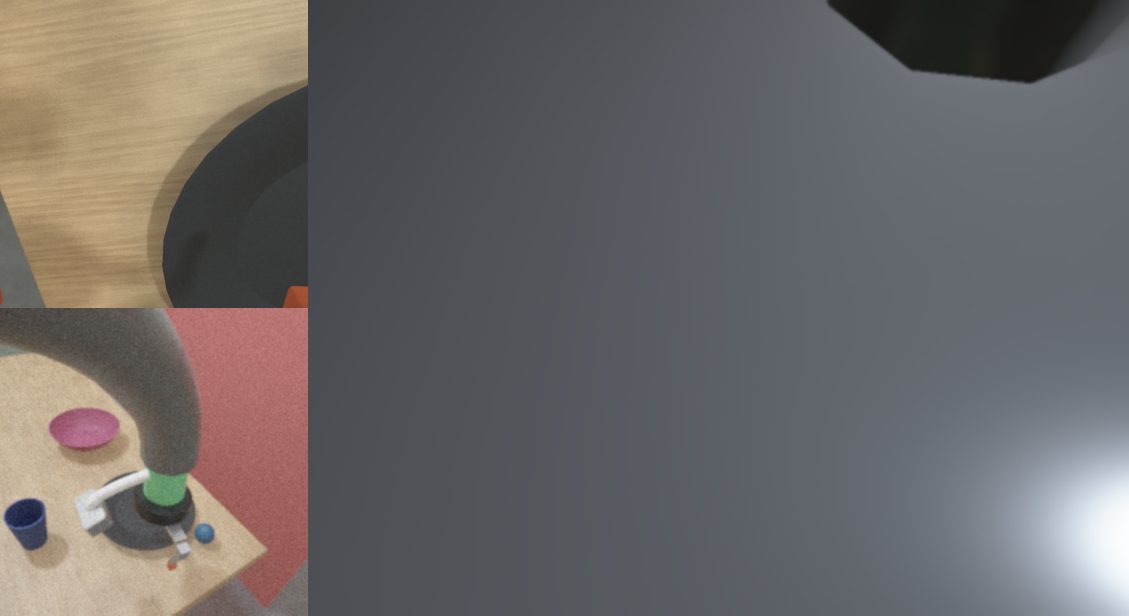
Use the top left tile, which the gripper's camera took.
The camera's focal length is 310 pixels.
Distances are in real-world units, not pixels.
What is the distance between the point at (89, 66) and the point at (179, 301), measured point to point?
Around 6 inches, point to point.
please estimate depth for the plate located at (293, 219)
I'd estimate 7 inches.
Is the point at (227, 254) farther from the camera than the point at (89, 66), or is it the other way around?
The point at (227, 254) is further.
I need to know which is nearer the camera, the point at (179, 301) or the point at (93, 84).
That's the point at (93, 84).
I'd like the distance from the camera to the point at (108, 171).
Estimated at 7 inches.
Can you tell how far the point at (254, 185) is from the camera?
Roughly 7 inches.
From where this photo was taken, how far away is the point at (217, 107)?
Depth: 6 inches.
